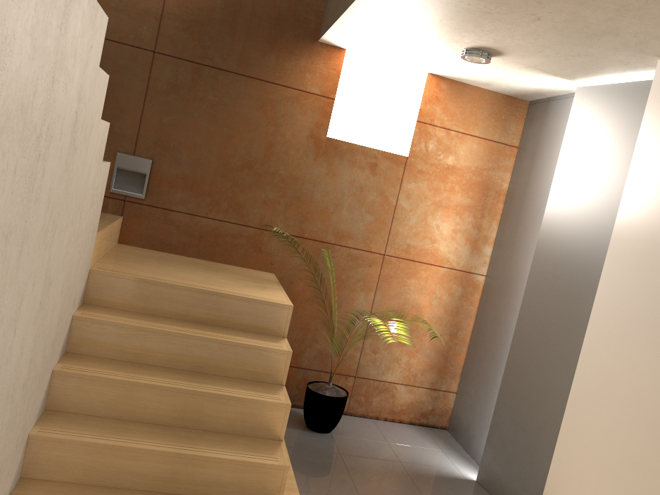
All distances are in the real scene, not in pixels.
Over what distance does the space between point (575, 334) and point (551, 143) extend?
137 cm

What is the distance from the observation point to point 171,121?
160 inches

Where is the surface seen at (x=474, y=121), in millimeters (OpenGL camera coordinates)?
(1037, 901, -4461)

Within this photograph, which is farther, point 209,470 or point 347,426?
point 347,426

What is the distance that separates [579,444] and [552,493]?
312 millimetres

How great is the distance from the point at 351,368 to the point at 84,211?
2.46 meters

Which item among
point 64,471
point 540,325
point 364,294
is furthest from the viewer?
point 364,294

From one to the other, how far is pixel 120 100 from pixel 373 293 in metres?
2.14

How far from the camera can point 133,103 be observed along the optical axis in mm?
4003

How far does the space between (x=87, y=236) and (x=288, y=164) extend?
1696 mm

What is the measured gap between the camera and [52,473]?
2.48 m

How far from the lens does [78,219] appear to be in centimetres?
254

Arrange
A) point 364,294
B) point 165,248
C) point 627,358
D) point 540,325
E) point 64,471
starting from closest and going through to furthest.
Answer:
1. point 64,471
2. point 627,358
3. point 540,325
4. point 165,248
5. point 364,294

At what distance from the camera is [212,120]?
13.5ft

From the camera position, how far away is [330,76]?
422 cm

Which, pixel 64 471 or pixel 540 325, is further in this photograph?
pixel 540 325

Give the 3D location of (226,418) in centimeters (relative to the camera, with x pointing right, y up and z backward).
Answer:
(-47, -78, -285)

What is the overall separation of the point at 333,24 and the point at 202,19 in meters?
0.92

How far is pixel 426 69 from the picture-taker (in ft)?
14.0

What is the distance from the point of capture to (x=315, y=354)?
4.46 metres

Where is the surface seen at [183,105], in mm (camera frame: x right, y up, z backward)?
(-954, 927, -4065)

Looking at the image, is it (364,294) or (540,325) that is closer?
(540,325)

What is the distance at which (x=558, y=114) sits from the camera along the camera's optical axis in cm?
409
